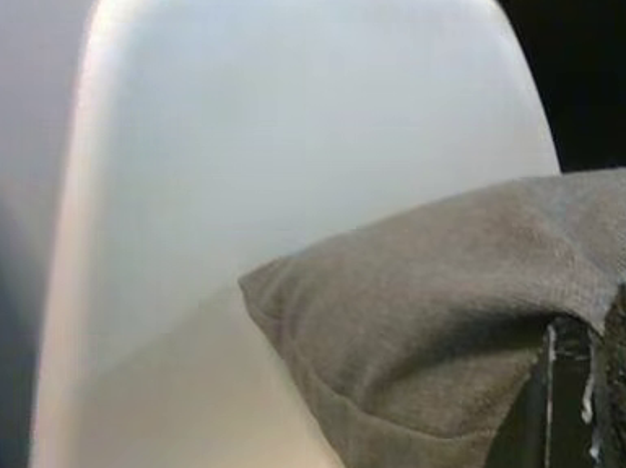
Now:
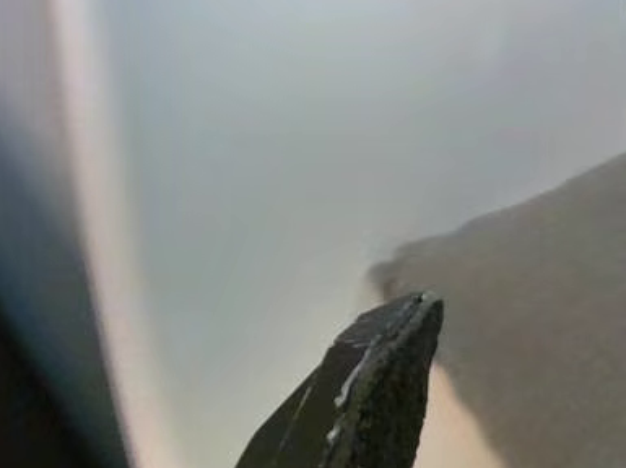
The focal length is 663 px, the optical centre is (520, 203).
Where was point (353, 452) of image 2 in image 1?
on the gripper
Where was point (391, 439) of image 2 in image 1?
on the gripper
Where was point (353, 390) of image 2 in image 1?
on the gripper
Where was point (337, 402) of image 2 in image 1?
on the gripper
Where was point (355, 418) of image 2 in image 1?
on the gripper
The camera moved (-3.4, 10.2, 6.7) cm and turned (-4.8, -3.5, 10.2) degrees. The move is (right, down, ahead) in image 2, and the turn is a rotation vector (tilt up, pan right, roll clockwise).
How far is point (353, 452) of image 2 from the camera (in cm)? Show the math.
Same point in image 1: it moves with the camera, so can't triangulate
Depth by eye ~ 7.3 cm
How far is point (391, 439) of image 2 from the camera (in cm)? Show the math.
Same point in image 1: it moves with the camera, so can't triangulate
Depth by eye ~ 8.8 cm
